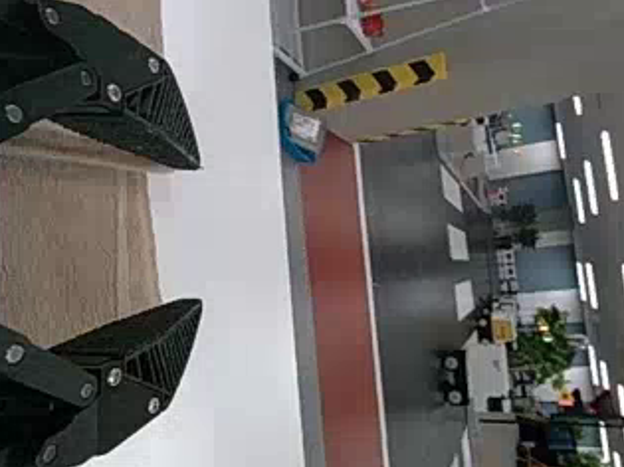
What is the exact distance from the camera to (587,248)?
429.35 inches

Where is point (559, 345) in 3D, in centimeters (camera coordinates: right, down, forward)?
(488.1, 221.5, 800.2)

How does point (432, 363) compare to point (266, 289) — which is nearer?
point (266, 289)

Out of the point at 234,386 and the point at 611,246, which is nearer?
the point at 234,386

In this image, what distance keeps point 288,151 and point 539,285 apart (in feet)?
45.621

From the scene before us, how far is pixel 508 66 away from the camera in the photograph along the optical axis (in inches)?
76.58

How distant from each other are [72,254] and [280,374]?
234 millimetres

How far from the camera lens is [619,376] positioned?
8738 mm

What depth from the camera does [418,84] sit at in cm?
205.2

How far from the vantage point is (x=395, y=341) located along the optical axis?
3431 millimetres

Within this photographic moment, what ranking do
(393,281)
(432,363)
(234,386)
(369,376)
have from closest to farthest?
1. (234,386)
2. (369,376)
3. (393,281)
4. (432,363)

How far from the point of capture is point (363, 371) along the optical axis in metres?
2.735

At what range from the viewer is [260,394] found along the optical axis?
39.1 cm

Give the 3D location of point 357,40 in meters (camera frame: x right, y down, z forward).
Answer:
(0.229, -0.959, 2.114)

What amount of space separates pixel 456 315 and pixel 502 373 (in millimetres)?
1887

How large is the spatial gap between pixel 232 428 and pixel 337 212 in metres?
2.345

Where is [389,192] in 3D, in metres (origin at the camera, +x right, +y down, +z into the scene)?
(0.701, -0.364, 3.821)

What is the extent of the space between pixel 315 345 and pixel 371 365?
0.831 metres

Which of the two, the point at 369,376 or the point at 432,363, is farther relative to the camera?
the point at 432,363

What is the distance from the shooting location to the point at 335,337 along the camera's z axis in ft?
7.970

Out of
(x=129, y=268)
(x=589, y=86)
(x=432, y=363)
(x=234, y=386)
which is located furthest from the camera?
(x=432, y=363)

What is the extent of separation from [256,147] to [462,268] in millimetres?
7653

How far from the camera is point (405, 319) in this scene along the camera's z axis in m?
3.754
